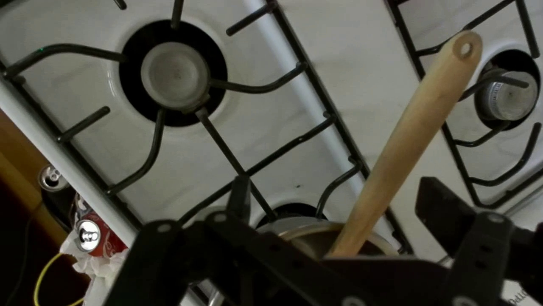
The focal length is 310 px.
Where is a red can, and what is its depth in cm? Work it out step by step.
Pixel: (99, 242)
Endpoints: (78, 221), (111, 256)
Size in pixels = sqrt((111 - 78)^2 + (256 - 221)^2) = 48 px
Physical size ≈ 7.8 cm
Distance from the camera = focal length * physical size / size in pixels = 310 * 7.8 / 48 = 50.4 cm
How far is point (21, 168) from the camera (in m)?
1.091
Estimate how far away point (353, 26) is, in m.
0.309
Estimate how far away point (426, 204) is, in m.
0.150
